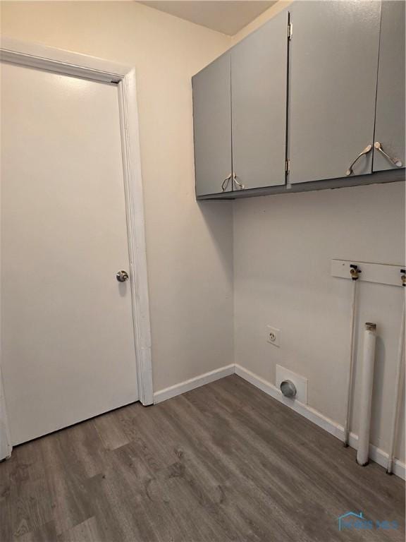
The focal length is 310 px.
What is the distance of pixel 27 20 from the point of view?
1.49 metres

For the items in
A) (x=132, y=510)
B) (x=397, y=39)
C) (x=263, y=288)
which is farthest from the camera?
(x=263, y=288)

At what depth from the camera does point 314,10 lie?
4.10ft

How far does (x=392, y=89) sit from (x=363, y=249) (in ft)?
2.29

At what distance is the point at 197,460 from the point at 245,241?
4.51 feet

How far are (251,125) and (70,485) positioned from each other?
197 cm

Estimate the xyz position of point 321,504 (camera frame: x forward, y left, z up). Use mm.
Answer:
(1345, -510, -1004)

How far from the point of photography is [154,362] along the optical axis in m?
2.10

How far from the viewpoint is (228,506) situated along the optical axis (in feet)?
4.46

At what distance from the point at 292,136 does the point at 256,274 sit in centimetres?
99

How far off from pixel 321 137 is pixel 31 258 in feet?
4.98

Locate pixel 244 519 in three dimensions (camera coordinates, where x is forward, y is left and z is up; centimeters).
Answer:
(130, -17, -103)

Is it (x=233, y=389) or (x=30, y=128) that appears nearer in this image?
(x=30, y=128)

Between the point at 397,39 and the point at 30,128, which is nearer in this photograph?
the point at 397,39

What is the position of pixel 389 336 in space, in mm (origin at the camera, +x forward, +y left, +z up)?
(1453, -865, -306)

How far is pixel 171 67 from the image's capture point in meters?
1.91

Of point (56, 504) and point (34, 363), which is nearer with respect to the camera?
point (56, 504)

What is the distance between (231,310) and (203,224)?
2.32ft

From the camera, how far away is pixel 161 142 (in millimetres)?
1930

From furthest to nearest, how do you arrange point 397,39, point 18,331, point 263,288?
point 263,288 > point 18,331 > point 397,39

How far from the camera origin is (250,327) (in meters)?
2.30

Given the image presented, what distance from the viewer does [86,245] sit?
1.80 metres

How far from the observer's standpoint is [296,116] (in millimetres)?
1376
